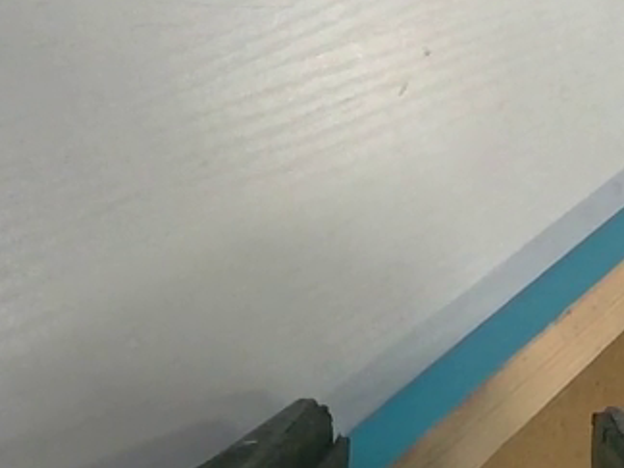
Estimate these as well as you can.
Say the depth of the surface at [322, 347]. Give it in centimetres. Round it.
17 cm

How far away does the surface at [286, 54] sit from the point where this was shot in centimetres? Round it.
17 cm

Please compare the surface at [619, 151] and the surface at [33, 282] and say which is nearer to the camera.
The surface at [33, 282]

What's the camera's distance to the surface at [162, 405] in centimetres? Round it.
15 cm

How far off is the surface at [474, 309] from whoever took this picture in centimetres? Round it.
19 cm

